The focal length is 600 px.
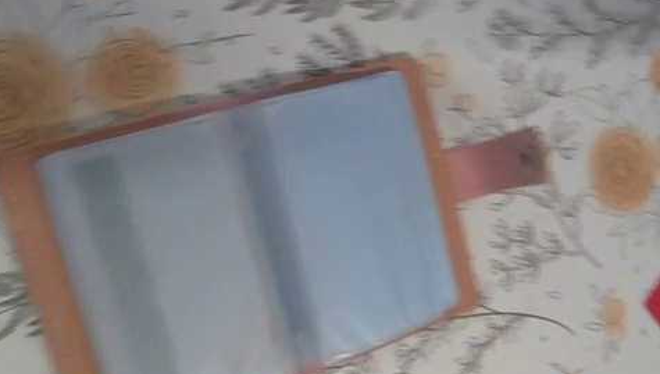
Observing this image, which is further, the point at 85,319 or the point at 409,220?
the point at 409,220

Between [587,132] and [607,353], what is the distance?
0.101 metres

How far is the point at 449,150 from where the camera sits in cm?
24.9

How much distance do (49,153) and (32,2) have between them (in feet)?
0.165

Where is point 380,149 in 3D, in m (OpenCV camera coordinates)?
(0.018, -0.014, 0.226)

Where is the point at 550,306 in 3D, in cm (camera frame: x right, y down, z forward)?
(9.6, 5.2, 26.6)

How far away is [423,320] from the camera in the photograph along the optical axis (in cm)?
22.9

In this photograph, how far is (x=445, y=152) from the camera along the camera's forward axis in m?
0.248

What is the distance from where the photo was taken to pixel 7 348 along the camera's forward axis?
18.3 cm

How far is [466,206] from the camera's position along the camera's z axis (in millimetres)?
251

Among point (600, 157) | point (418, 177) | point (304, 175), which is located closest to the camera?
point (304, 175)

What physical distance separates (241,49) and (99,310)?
0.338 feet

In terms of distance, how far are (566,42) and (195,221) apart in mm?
185

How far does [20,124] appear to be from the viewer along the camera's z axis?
18.8cm

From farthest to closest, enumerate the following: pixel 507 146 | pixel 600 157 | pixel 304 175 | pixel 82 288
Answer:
1. pixel 600 157
2. pixel 507 146
3. pixel 304 175
4. pixel 82 288

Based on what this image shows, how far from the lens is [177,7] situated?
0.209 metres

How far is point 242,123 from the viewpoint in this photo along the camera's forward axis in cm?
20.6

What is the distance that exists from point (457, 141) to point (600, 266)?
0.306 ft

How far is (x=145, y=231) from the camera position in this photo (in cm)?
19.2

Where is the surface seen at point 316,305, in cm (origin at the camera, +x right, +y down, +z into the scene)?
(-0.5, 4.1, 20.9)

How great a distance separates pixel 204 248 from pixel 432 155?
9.9cm

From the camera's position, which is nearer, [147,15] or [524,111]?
[147,15]

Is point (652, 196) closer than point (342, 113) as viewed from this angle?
No
